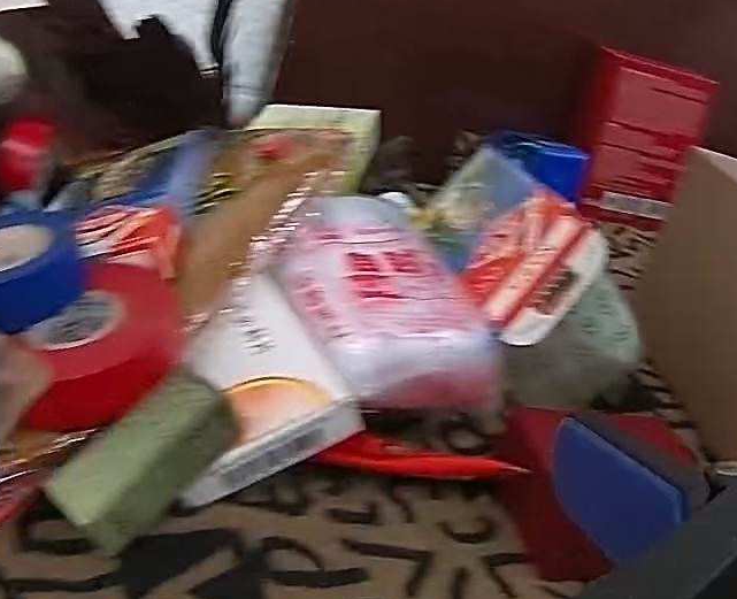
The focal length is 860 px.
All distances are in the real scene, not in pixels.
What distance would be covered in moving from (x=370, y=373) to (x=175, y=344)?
6.7 centimetres

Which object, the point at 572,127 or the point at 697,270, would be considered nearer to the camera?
the point at 697,270

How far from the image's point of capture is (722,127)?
0.729 metres

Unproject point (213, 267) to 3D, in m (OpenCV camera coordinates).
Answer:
(-0.056, -0.012, 0.311)

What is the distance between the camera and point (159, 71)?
355mm

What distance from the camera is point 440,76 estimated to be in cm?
59.3

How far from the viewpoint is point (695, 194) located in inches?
16.81

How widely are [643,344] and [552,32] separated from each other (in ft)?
0.886

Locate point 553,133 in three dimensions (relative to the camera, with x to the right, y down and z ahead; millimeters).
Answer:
(146, -127, 657)

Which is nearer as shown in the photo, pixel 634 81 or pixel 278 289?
pixel 278 289

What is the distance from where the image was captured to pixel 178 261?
314 mm

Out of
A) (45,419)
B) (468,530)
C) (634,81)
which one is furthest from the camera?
(634,81)

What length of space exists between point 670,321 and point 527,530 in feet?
0.591

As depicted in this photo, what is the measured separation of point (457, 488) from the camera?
315 millimetres

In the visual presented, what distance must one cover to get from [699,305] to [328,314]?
20.7 cm

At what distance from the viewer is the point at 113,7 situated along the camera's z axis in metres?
0.495

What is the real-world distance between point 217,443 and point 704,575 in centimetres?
20.2

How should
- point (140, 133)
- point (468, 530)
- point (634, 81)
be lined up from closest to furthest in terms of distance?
point (468, 530)
point (140, 133)
point (634, 81)

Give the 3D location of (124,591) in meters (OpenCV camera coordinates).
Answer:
(-0.069, 0.087, 0.235)

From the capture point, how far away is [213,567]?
254mm

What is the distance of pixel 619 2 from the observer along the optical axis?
618mm

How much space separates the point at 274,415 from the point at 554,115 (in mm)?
449

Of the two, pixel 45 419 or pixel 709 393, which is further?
pixel 709 393
